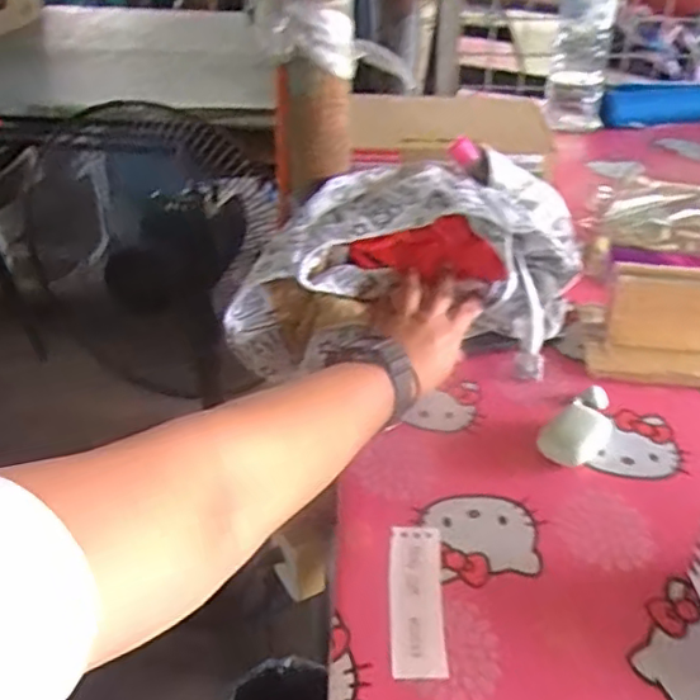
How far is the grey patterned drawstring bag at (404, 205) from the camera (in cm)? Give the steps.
Edges: (248, 272), (581, 270)
Actual size ~ 30.5 cm
Size in the image = sqrt((581 - 248)**2 + (272 - 270)**2) = 333 px
Focal length ~ 720 px
Distance from the camera = focal length * actual size / size in the image = 720 * 30.5 / 333 = 65.9 cm
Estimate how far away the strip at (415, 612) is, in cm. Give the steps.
Edges: (410, 526), (420, 679)
Actual size ~ 9.6 cm
Size in the image = sqrt((420 - 410)**2 + (679 - 526)**2) = 153 px
Distance from the camera = focal length * actual size / size in the image = 720 * 9.6 / 153 = 45.2 cm
